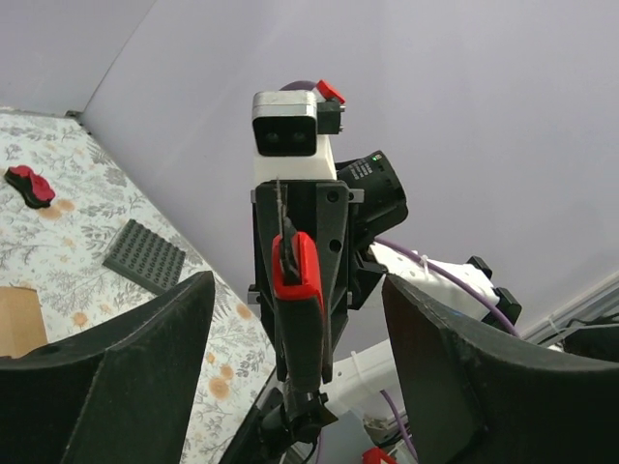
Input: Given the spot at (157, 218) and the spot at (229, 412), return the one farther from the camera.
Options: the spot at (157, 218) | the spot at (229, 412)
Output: the spot at (157, 218)
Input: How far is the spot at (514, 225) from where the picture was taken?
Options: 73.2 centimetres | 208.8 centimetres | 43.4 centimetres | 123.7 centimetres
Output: 73.2 centimetres
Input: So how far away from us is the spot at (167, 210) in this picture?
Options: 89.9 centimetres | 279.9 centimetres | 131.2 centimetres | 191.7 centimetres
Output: 89.9 centimetres
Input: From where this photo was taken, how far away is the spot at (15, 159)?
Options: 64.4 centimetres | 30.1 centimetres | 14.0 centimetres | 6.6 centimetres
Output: 64.4 centimetres
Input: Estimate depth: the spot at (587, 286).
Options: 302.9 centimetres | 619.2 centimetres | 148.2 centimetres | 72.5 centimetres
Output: 72.5 centimetres
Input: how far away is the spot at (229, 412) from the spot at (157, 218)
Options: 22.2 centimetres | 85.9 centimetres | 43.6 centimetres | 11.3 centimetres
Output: 43.6 centimetres
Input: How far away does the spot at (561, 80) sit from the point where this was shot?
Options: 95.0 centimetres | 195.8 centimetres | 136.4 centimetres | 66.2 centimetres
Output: 66.2 centimetres
